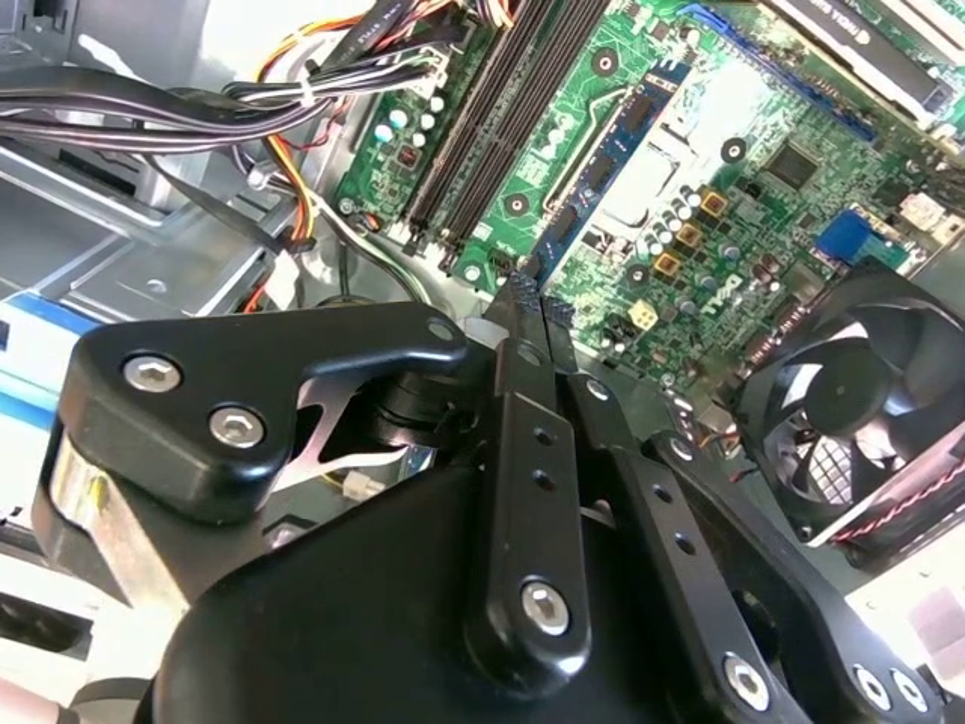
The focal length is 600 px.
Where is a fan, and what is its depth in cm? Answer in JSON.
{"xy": [861, 409], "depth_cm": 22.6}
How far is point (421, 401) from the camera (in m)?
0.110
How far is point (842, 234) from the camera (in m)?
0.295
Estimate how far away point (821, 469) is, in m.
0.236
